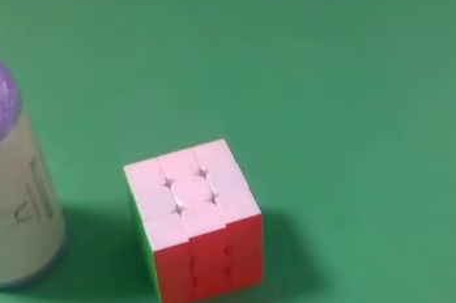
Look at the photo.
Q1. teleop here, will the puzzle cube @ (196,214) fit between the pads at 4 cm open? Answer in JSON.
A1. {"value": false}

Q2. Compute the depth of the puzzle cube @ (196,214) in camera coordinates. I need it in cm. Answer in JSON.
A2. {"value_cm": 38.2}

